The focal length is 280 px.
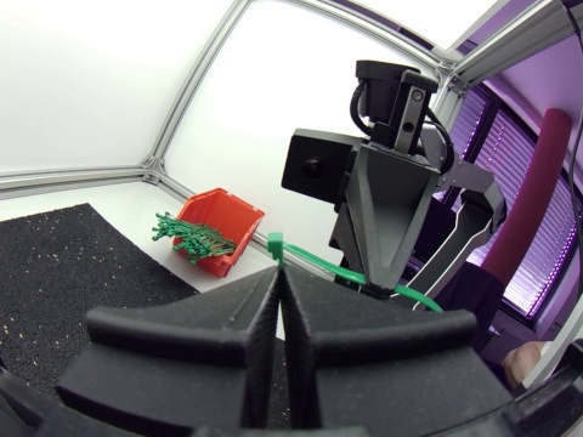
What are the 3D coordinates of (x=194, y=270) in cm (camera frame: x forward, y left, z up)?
(54.1, 19.9, -10.9)

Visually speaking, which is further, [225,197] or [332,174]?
[225,197]

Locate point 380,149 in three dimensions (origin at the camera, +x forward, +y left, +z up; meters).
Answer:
(0.146, -0.051, 0.038)

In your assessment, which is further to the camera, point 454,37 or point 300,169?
point 454,37

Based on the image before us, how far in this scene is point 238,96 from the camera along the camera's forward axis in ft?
2.524

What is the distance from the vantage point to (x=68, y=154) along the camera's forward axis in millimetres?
473

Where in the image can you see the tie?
(272, 247)

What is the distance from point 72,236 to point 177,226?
20.0cm

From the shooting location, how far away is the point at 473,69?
54.2 cm

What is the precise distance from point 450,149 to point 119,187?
0.757 meters

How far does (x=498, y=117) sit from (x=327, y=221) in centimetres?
263.9

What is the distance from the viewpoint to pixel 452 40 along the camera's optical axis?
0.532m

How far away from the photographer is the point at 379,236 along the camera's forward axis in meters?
0.121

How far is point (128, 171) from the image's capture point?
0.689 m

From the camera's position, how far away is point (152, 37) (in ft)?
1.654

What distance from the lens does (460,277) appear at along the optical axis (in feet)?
2.946

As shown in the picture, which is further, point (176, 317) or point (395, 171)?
point (395, 171)

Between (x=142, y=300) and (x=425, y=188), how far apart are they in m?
0.398

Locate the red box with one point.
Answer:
(221, 223)
